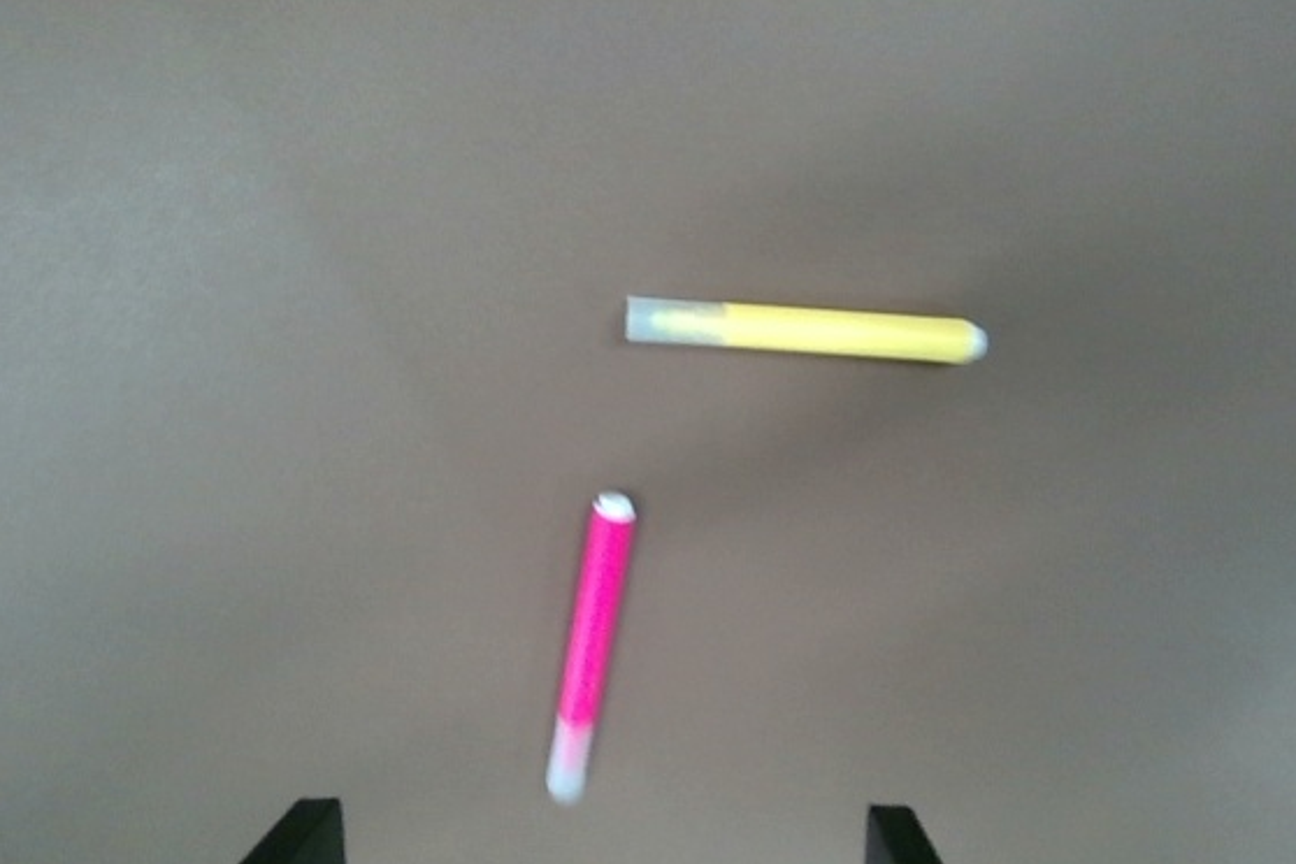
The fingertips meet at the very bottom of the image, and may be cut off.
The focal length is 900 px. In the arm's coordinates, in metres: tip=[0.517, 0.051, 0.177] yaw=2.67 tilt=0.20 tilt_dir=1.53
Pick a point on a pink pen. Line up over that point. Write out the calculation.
Pink pen: pixel (612, 519)
Where the gripper would land: (596, 511)
Offset right in the image ≈ 0.006 m
Offset up in the image ≈ -0.004 m
Image right, in the arm's axes = (cos(yaw), sin(yaw)) = (cos(2.67), sin(2.67)) = (-0.891, 0.454)
Image up, in the arm's axes = (-sin(yaw), cos(yaw)) = (-0.454, -0.891)
Move = offset right × image right + offset up × image up = 0.006 × (-0.891, 0.454) + (-0.004) × (-0.454, -0.891) = (-0.004, 0.006) m
Goal = tip + move = (0.517, 0.051) + (-0.004, 0.006) = (0.513, 0.057) m
Length of the move = √((-0.004)² + 0.006²) = 0.007 m
Lined up before moving (within 0.02 m)? 0.007 < 0.02, so yes
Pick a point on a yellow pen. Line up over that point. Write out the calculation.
Yellow pen: pixel (653, 319)
Where the gripper would land: (596, 511)
Offset right in the image ≈ 0.023 m
Offset up in the image ≈ 0.071 m
Image right, in the arm's axes = (cos(yaw), sin(yaw)) = (cos(2.67), sin(2.67)) = (-0.891, 0.454)
Image up, in the arm's axes = (-sin(yaw), cos(yaw)) = (-0.454, -0.891)
Move = offset right × image right + offset up × image up = 0.023 × (-0.891, 0.454) + 0.071 × (-0.454, -0.891) = (-0.053, -0.053) m
Goal = tip + move = (0.517, 0.051) + (-0.053, -0.053) = (0.464, -0.002) m
Length of the move = √((-0.053)² + (-0.053)²) = 0.075 m
Lined up before moving (within 0.02 m)? 0.075 ≥ 0.02, so no
